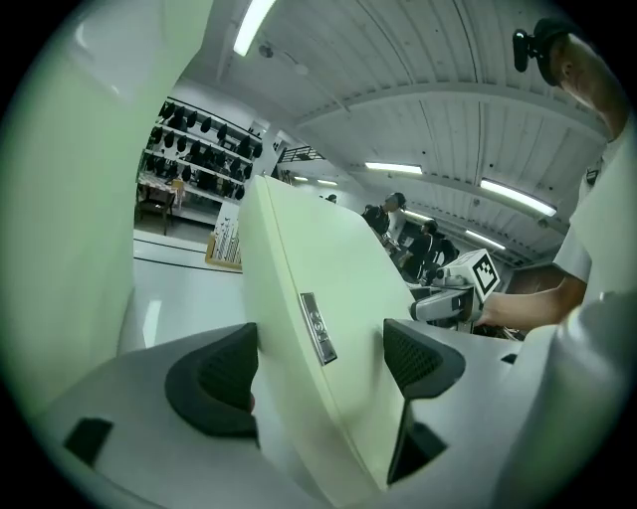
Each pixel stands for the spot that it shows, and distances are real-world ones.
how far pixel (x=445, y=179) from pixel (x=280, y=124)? 12.3 feet
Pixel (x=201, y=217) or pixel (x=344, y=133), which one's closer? pixel (x=201, y=217)
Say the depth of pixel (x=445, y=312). 0.5 feet
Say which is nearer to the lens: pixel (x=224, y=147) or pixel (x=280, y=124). pixel (x=224, y=147)
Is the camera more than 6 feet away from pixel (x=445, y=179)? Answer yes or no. yes
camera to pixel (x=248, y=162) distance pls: 7.6 feet
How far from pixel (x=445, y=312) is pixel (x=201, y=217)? 10.7 feet
